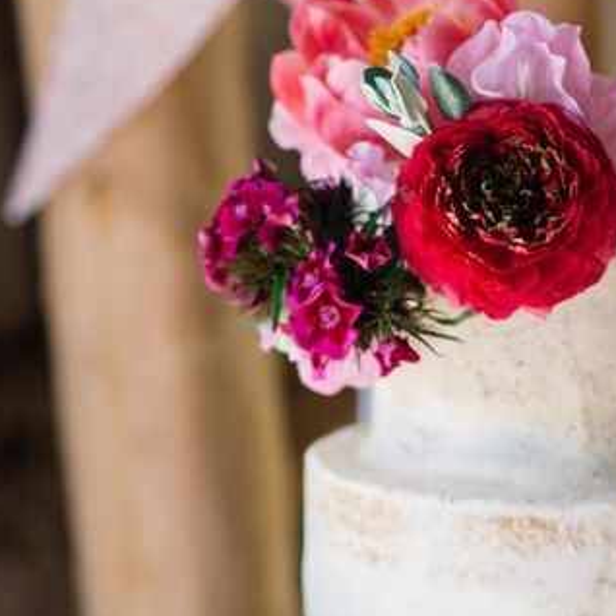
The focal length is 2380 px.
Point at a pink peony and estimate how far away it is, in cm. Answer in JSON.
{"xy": [372, 26], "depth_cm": 90.2}
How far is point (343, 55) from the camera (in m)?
0.898
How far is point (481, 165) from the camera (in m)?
0.801
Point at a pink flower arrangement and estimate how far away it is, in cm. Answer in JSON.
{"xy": [423, 161], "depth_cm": 80.5}
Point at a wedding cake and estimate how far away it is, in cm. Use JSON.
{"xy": [591, 446], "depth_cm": 88.7}
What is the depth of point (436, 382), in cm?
89.7
